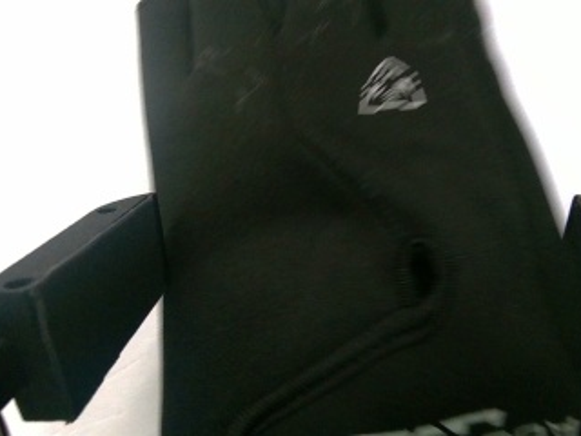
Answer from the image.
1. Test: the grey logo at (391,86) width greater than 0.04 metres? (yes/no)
no
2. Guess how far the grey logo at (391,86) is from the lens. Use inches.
The distance between the lens and the grey logo at (391,86) is 4.3 inches.
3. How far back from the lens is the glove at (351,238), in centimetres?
The z-distance from the camera to the glove at (351,238) is 9.1 centimetres.
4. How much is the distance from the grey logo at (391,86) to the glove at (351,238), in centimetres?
The direct distance between the grey logo at (391,86) and the glove at (351,238) works out to 4.7 centimetres.
